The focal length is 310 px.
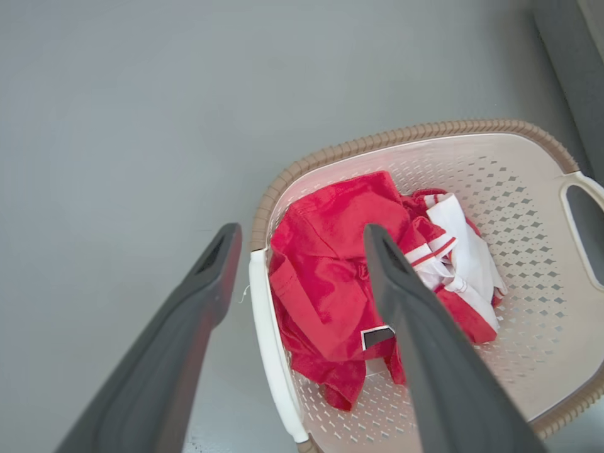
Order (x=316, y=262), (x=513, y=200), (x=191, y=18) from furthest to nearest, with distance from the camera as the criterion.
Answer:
(x=191, y=18) → (x=513, y=200) → (x=316, y=262)

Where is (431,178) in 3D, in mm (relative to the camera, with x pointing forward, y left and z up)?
(329, -138, 52)

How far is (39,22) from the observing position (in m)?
0.31

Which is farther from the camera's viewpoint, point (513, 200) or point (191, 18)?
point (191, 18)

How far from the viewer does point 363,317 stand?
0.27 metres

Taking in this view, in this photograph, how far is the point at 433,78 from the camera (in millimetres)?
405

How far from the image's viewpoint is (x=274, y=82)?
0.37m

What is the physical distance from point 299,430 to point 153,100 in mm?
340

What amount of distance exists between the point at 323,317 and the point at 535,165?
0.23m

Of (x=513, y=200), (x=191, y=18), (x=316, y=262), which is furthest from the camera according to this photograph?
(x=191, y=18)

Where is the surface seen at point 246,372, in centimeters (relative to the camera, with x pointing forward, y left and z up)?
(31.1, 5.5, -14.7)

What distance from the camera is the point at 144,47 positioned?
33.6 cm

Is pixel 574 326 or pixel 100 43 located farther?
pixel 100 43

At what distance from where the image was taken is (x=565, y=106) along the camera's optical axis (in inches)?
15.39

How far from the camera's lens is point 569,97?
0.37 meters

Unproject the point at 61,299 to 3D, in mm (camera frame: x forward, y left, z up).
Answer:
(278, 226, -69)

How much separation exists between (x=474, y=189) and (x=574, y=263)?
10.5 centimetres

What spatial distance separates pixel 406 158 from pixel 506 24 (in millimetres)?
338

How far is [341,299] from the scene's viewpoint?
9.87 inches

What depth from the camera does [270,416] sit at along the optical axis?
1.016ft

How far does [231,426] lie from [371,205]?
25.3 centimetres

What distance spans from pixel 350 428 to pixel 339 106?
340mm
